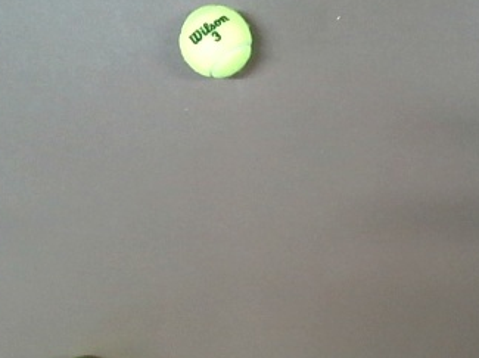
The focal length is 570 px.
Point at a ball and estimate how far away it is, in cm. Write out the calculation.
Position in the image: (214, 33)
Edge pixels: (215, 5), (215, 77)
Span in the image = 77 - 5 = 72 px
True span: about 6.7 cm
Distance = focal length * true span / span in the image = 570 * 6.7 / 72 = 53.0 cm
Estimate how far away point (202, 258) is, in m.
0.638
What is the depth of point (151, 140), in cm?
60.9
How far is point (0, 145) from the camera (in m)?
0.612
